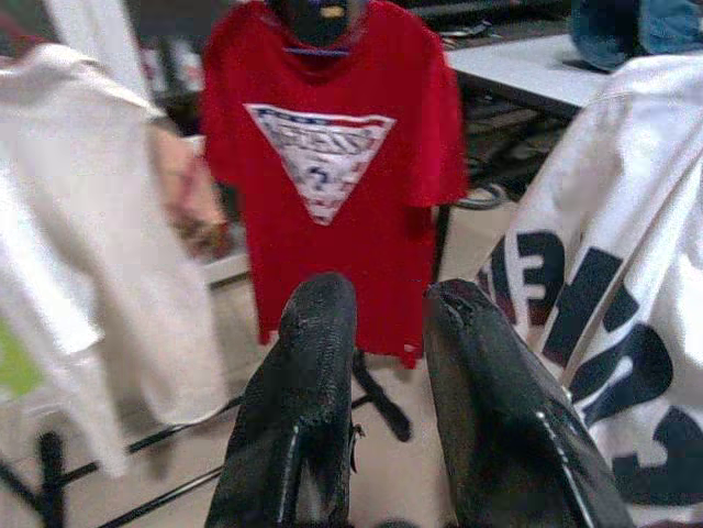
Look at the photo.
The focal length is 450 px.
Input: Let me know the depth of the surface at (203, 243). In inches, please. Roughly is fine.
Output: 23 inches
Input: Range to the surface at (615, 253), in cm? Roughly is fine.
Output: 32 centimeters
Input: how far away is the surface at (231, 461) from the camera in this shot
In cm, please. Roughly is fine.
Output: 6 centimeters
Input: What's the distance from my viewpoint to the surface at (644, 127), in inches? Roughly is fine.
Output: 12 inches
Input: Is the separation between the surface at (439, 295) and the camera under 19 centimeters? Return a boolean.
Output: true
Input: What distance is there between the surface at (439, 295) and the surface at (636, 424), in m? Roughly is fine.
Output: 0.33 meters
